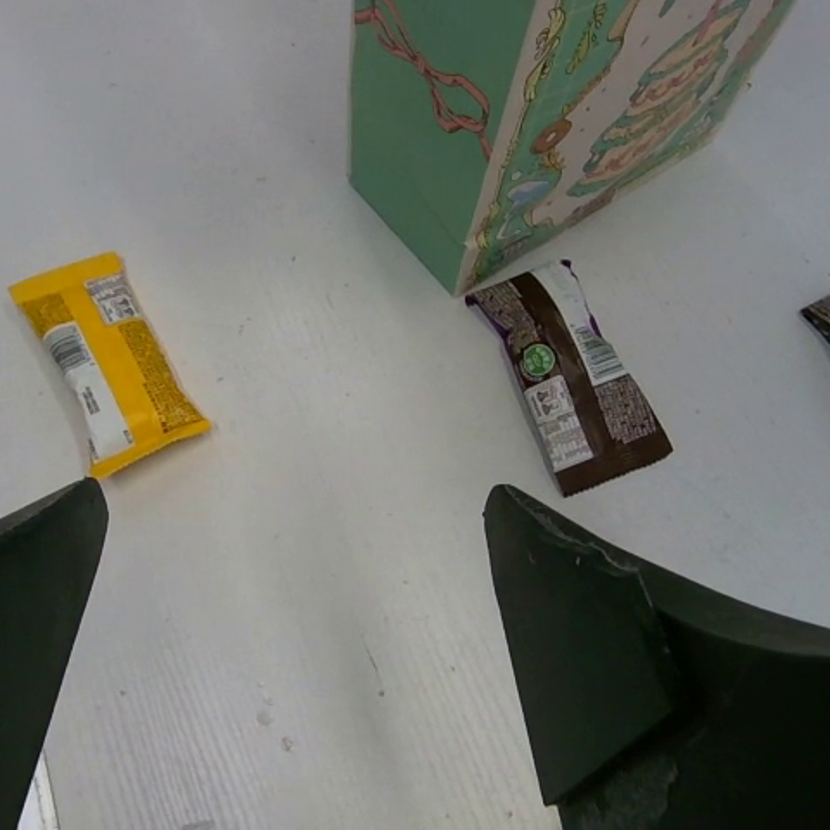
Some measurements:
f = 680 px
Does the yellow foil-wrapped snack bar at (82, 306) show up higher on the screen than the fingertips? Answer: Yes
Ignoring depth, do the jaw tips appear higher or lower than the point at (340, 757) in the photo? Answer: Higher
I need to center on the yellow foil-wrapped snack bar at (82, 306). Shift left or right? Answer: Left
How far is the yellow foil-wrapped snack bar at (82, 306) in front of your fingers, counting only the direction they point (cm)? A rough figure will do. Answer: 21 centimeters
